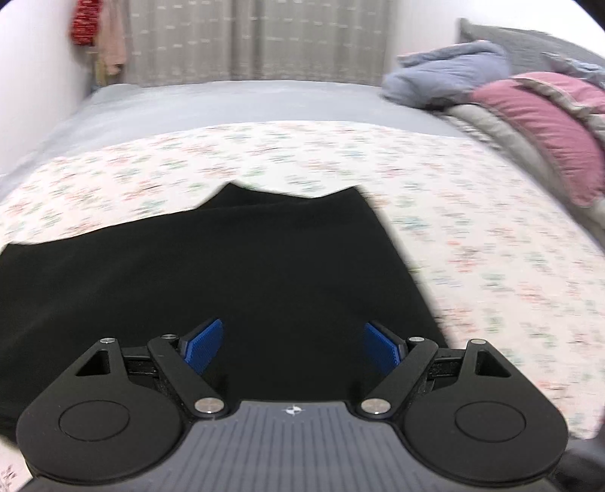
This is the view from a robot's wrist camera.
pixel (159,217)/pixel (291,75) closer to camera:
Pixel (159,217).
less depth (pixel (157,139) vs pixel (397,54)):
Pixel (157,139).
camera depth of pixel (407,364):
7.6 centimetres.
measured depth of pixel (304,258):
23.0 centimetres.
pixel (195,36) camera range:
150.5 centimetres.
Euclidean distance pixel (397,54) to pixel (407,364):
252.8 centimetres.
